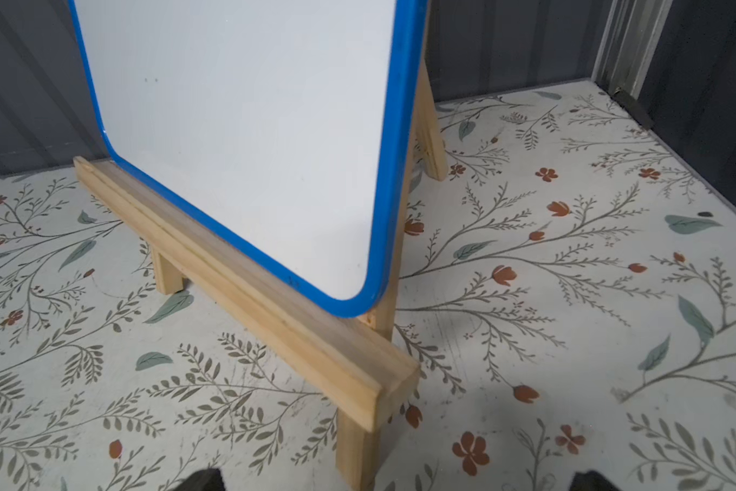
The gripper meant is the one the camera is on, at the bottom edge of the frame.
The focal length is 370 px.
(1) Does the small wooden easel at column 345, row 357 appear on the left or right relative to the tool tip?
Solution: left
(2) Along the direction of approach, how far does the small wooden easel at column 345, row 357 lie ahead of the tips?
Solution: roughly 19 mm
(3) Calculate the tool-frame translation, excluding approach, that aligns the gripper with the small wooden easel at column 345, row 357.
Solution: 16 mm left / 25 mm up
